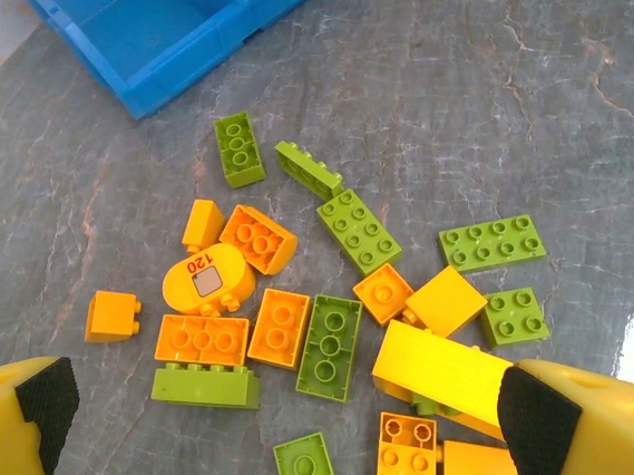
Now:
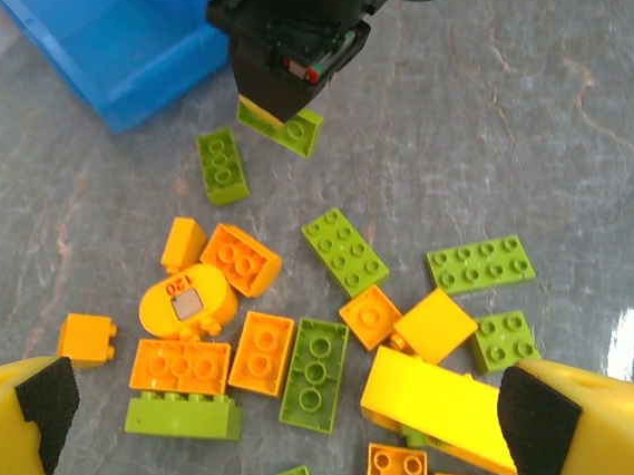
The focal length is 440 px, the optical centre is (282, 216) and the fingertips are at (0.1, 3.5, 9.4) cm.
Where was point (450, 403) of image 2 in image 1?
[458, 372]
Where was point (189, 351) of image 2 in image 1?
[210, 326]
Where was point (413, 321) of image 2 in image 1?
[425, 297]
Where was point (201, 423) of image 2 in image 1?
[222, 392]
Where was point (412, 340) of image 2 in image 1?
[423, 315]
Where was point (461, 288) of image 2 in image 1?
[472, 266]
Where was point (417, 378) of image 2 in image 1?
[427, 350]
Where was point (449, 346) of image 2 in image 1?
[459, 320]
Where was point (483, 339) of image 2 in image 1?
[492, 314]
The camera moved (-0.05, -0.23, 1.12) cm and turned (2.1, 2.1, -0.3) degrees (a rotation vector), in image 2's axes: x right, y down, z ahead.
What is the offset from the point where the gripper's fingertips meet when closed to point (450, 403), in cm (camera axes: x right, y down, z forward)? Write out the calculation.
Match in image 1: (458, 372)
Lens distortion: small
Without the rotation = (458, 372) rotated by (-2.1, -2.1, 0.3) degrees = (441, 389)
Shift in y = 389 - 403 = -14 px
Pixels from centre = 389 - 216 = 173 px
Depth = (focal length * move down - pixels from centre * move ahead) / shift = (440 * (-0.23) - 173 * 1.12) / (-14) = (-101.2 - 193.76) / (-14) = -294.96 / (-14) = 21.1 cm
Right of the camera = (x - centre x) * depth / focal length = (450 - 282) * 21.1 / 440 = 8.1 cm
Down from the camera = (y - centre y) * depth / focal length = (403 - 216) * 21.1 / 440 = 9.0 cm
Offset = (right, down, depth) - fingertips = (8.1, 9.0, 21.1) - (0.1, 3.5, 9.4) = (8.0, 5.5, 11.7) cm
Between the fingers? no
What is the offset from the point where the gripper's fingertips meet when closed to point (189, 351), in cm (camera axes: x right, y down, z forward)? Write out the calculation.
Match in image 1: (210, 326)
Lens distortion: small
Without the rotation = (210, 326) rotated by (-2.1, -2.1, 0.3) degrees = (192, 344)
Shift in y = 344 - 351 = -7 px, too small to triangulate
Depth by eye: about 29.2 cm
Right of the camera = (x - centre x) * depth / focal length = (189 - 282) * 29.2 / 440 = -6.2 cm
Down from the camera = (y - centre y) * depth / focal length = (351 - 216) * 29.2 / 440 = 9.0 cm
Offset = (right, down, depth) - fingertips = (-6.2, 9.0, 29.2) - (0.1, 3.5, 9.4) = (-6.3, 5.5, 19.8) cm
Between the fingers? no
